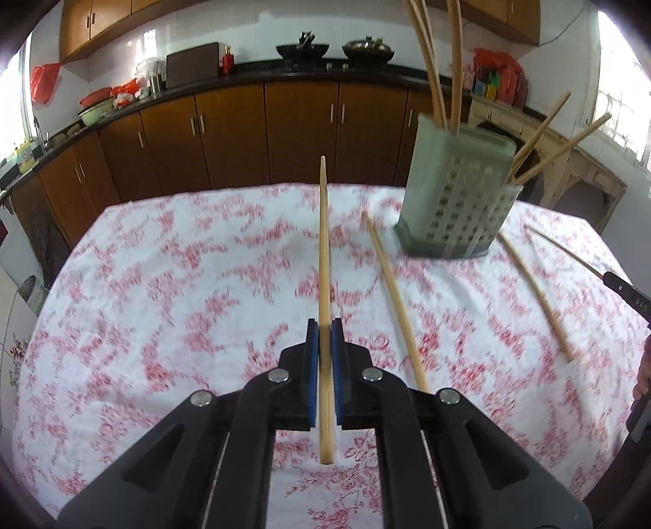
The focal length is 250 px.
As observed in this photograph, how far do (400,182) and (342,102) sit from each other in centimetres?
63.2

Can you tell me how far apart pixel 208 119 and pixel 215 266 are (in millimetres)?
1240

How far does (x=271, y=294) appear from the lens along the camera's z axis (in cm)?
22.5

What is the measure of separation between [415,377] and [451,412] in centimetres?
12.4

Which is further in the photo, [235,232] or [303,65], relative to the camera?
[303,65]

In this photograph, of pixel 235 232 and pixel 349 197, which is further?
pixel 349 197

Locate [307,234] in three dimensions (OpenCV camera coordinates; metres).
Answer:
(-0.019, -0.035, 0.284)

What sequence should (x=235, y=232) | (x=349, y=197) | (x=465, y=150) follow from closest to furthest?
(x=465, y=150) < (x=235, y=232) < (x=349, y=197)

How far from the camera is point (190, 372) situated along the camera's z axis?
16.5 centimetres

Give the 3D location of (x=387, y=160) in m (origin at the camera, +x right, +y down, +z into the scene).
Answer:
(0.369, -0.624, 1.357)

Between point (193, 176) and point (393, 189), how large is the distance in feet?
4.469

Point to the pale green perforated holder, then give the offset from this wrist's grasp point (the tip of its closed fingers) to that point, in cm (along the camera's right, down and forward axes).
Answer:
(456,195), offset (12.5, -10.1, 7.8)

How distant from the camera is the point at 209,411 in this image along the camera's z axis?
6.0 centimetres

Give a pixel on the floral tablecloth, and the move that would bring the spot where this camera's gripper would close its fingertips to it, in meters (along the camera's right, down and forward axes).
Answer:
(163,305), offset (-0.158, 0.005, 0.075)

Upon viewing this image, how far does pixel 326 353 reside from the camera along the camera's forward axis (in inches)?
4.37

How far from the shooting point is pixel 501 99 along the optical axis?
1.169 m

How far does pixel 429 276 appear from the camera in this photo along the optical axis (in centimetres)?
24.8

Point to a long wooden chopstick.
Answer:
(324, 244)

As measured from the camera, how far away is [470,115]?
41.85 inches

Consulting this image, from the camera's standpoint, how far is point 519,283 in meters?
0.244
